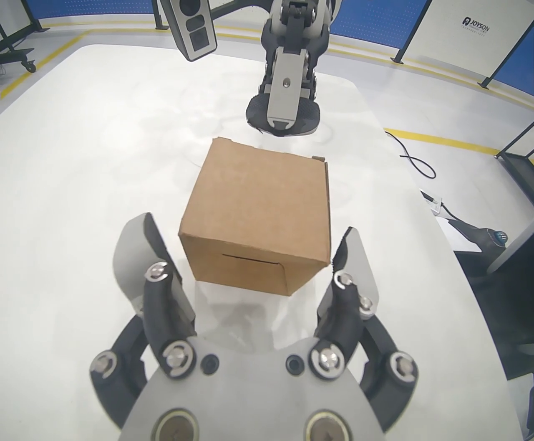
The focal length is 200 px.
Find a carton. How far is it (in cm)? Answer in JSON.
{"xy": [259, 208], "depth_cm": 10.8}
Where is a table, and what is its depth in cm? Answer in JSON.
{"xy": [83, 125], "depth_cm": 24.5}
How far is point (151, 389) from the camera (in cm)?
5.2
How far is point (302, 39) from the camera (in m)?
0.13
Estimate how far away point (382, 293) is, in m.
0.18
